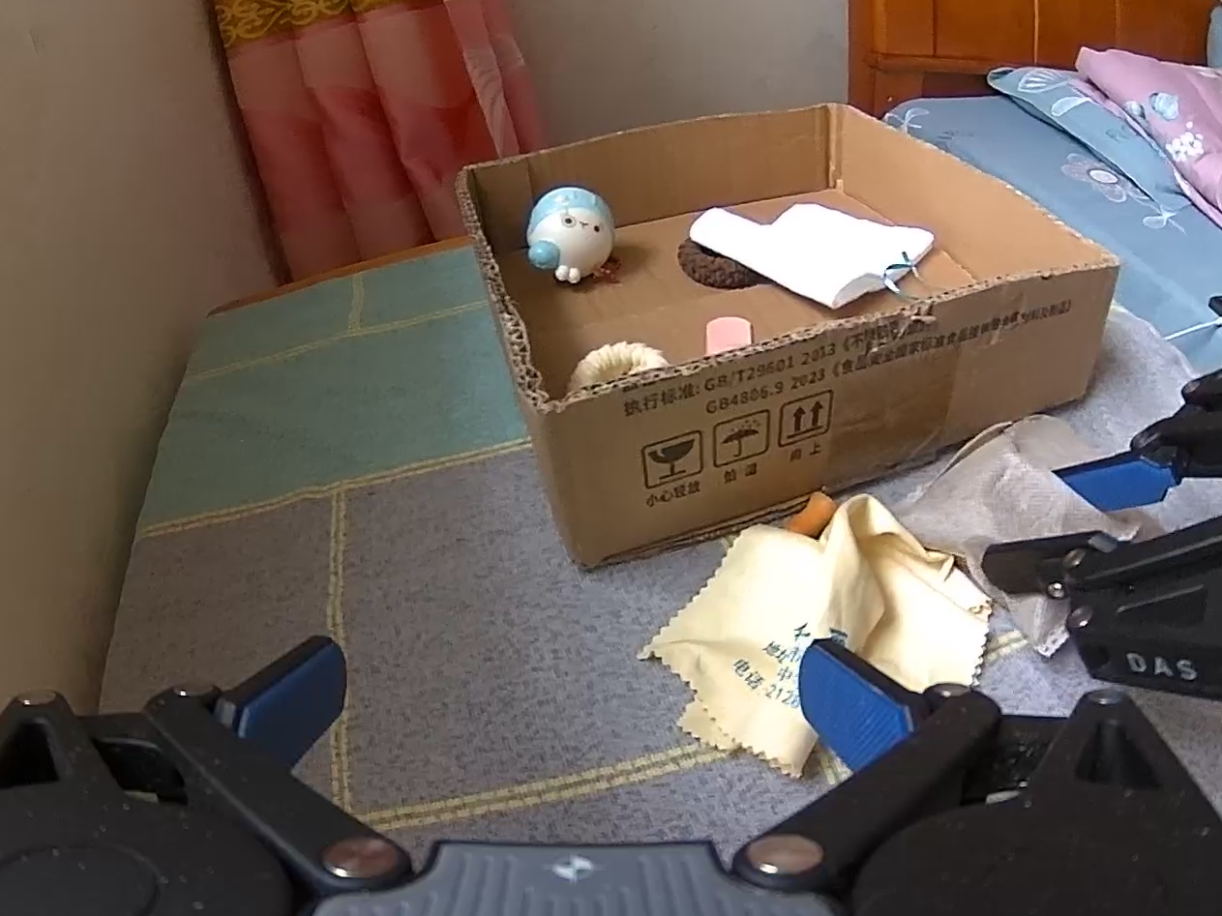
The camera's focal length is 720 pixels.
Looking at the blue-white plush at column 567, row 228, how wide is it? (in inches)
Around 1.8 in across.

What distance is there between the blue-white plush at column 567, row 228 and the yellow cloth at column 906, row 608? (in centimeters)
It comes to 24.3 cm.

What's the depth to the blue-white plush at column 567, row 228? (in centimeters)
The blue-white plush at column 567, row 228 sits about 35.1 cm away.

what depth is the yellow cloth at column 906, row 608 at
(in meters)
Approximately 0.214 m.

